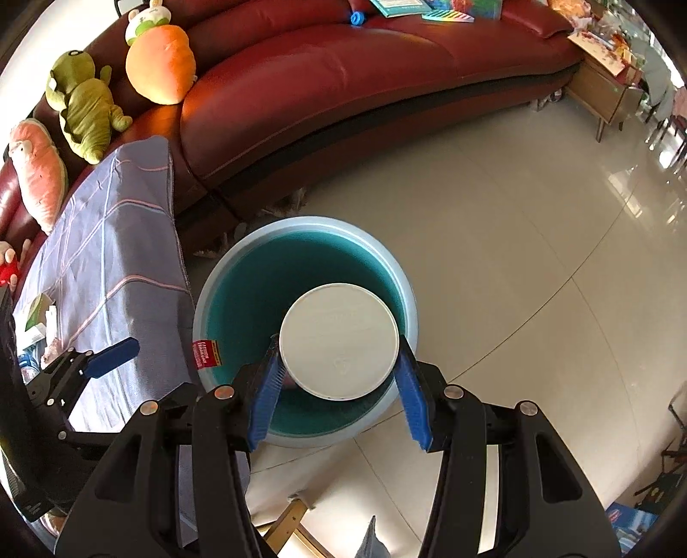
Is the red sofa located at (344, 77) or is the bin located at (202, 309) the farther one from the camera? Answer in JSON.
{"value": "red sofa"}

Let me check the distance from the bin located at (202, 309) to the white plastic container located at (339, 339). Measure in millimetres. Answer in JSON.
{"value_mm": 218}

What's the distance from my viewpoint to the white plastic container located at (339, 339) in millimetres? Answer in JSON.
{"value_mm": 102}

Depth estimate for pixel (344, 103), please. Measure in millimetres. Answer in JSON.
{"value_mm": 487}

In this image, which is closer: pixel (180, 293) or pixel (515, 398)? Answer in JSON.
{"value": "pixel (180, 293)"}

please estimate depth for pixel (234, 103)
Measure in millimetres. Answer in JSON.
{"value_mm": 456}

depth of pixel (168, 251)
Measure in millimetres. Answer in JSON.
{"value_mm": 321}

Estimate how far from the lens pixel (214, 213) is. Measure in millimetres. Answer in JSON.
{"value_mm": 618}

